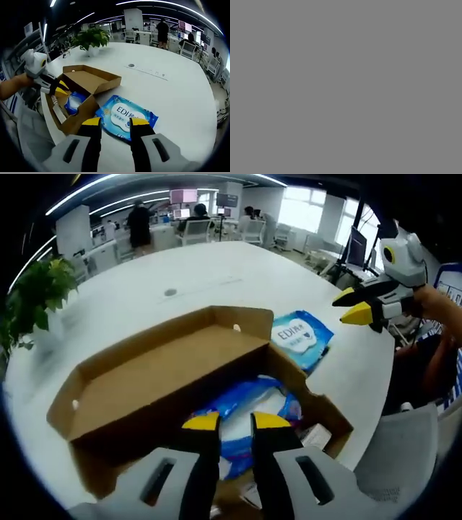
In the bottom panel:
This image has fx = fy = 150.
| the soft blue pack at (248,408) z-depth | 16 cm. |
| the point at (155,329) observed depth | 24 cm. |
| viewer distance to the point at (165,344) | 26 cm. |
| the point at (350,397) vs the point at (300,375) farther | The point at (350,397). |
